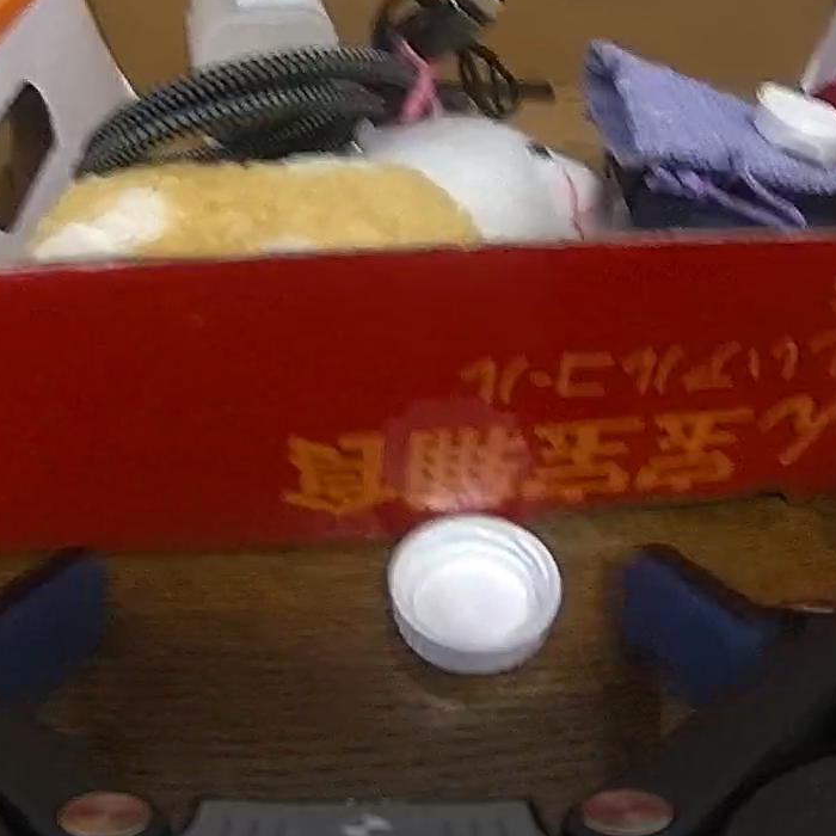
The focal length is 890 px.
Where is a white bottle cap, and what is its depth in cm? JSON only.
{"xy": [471, 608], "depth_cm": 14.7}
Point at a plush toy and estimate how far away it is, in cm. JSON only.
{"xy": [256, 214], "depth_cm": 16.6}
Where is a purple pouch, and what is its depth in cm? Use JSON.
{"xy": [721, 136], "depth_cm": 19.5}
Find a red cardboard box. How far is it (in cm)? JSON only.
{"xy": [495, 363], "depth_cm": 13.9}
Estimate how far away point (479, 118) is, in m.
0.217
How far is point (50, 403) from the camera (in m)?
0.138
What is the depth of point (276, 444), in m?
0.147
